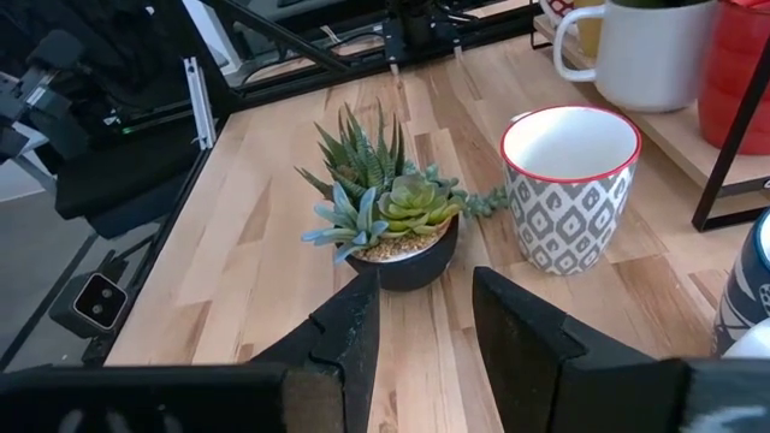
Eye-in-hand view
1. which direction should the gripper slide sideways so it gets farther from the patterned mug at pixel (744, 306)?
Left.
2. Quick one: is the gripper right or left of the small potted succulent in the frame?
Right.
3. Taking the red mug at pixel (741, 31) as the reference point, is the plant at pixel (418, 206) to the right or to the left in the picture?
Left.
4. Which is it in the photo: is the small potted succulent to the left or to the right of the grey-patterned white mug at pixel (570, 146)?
Left.
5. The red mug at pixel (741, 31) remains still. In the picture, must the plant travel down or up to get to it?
Up.
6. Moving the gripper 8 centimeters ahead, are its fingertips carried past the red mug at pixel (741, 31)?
Nope.
